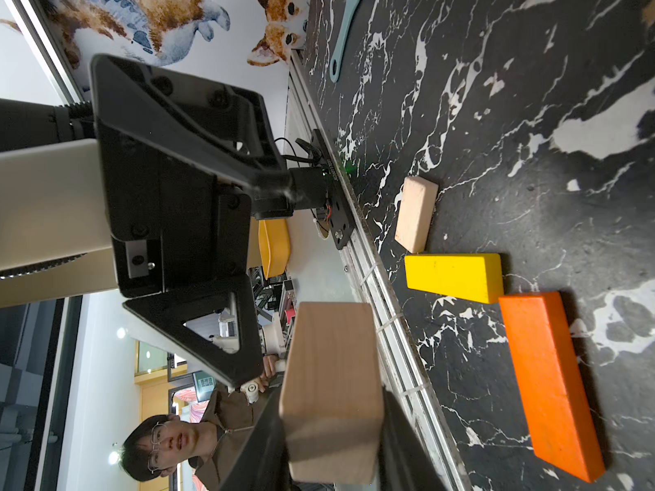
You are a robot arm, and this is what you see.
Operator: How far off is the point at x=630, y=450 from whoever took this picture (centimeters)? Format: JSON
Robot: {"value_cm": 12.8}
Operator: In the actual world, the point at x=577, y=463 is how far from the point at x=630, y=450 (centimeters)? Format: JSON
Robot: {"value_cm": 2.3}
Operator: Depth to the point at x=577, y=463, please. Use centimeters. Format: JSON
Robot: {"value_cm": 13.8}
Operator: Of the point at x=599, y=334 and the point at x=25, y=68, which is a longer way from the camera? Format: JSON
Robot: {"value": "point at x=25, y=68"}
